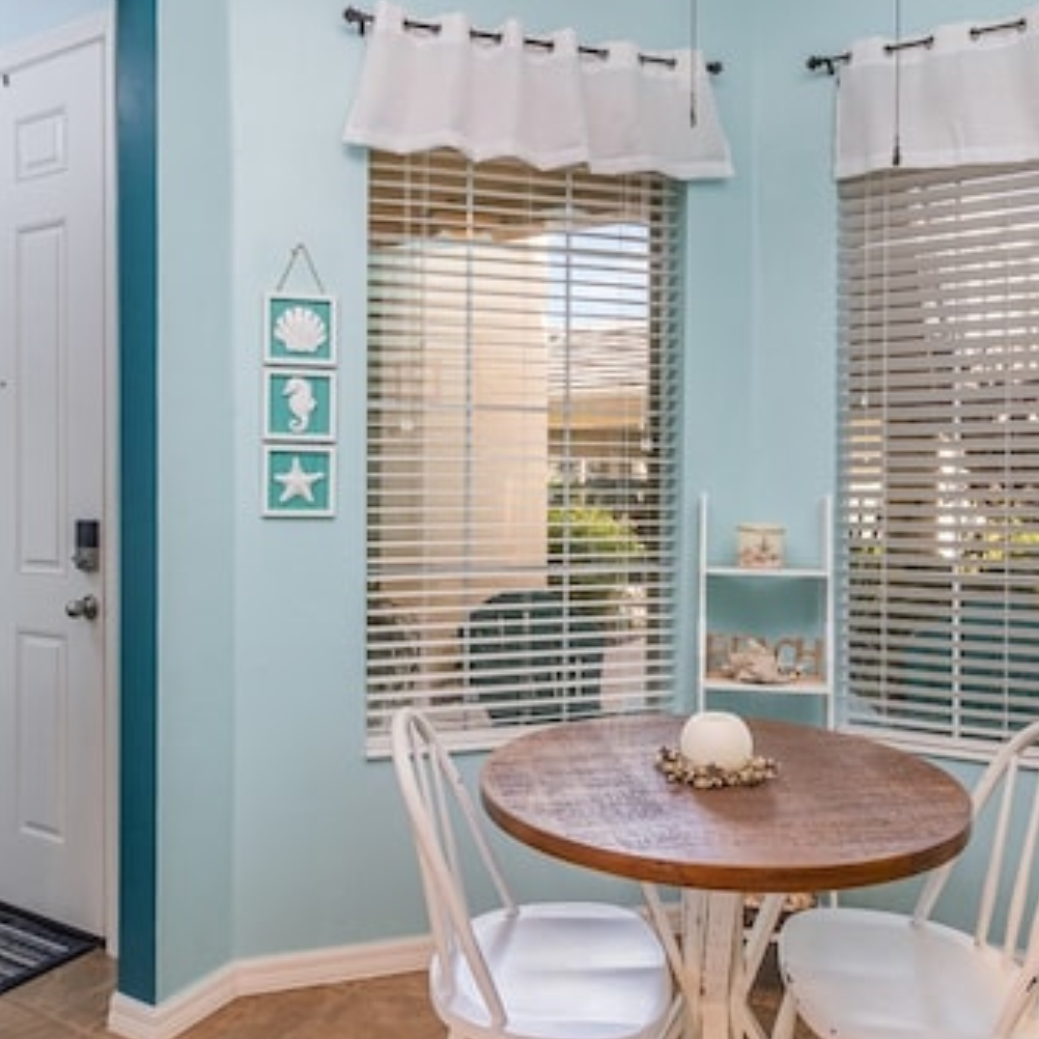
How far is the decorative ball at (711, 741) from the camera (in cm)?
160.4
